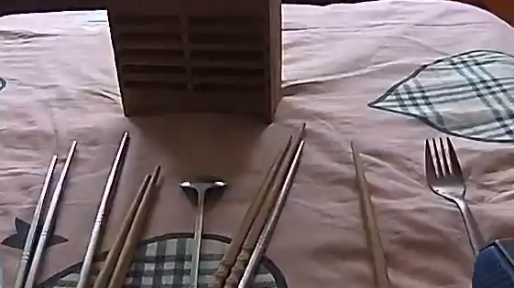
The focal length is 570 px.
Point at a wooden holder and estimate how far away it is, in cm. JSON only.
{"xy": [194, 8], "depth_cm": 44.5}
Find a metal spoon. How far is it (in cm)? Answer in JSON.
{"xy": [204, 186], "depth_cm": 38.4}
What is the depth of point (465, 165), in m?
0.382
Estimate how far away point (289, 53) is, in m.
0.600
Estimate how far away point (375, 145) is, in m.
0.421
